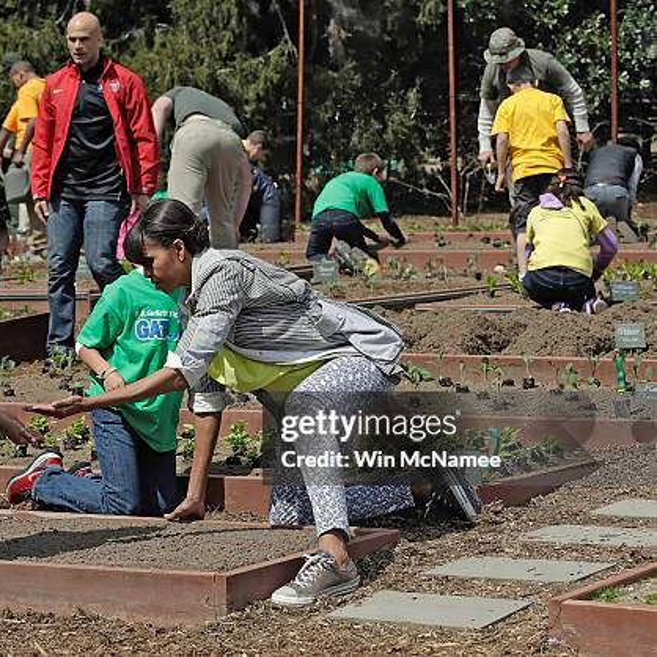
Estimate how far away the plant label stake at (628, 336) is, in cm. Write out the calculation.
Opposite edges: (614, 335), (646, 335)
Real size ~ 16.4 cm
Size in pixels = 646 - 614 = 32 px
Focal length ~ 1950 px
Depth = focal length * real size / size in pixels = 1950 * 16.4 / 32 = 999.4 cm
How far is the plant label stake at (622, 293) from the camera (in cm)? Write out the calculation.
Opposite edges: (609, 291), (639, 291)
Real size ~ 19.1 cm
Size in pixels = 639 - 609 = 30 px
Depth = focal length * real size / size in pixels = 1950 * 19.1 / 30 = 1241.5 cm
